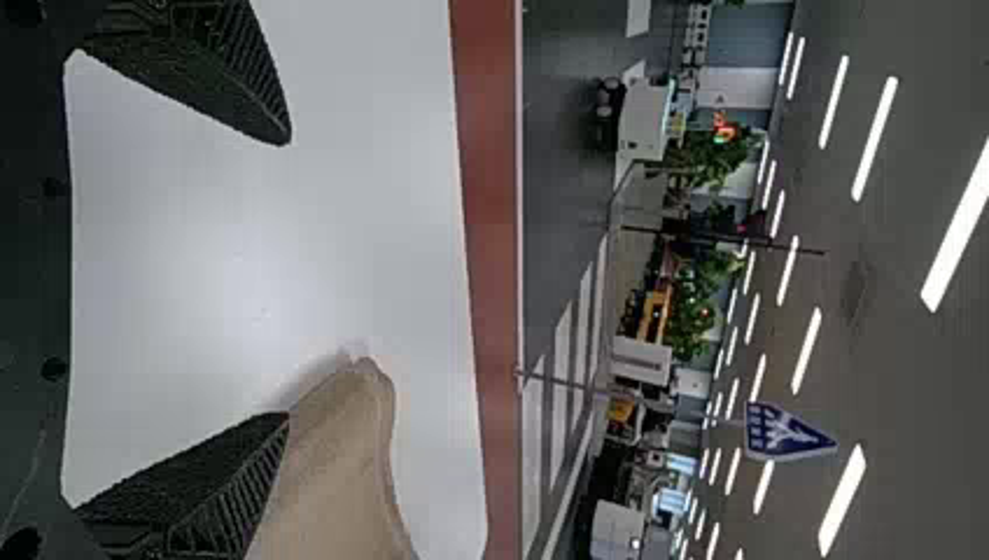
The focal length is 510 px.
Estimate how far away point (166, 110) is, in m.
0.23
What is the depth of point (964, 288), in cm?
316.6
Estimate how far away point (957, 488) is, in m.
2.93
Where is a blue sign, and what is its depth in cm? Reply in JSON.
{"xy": [784, 439], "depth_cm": 288.7}
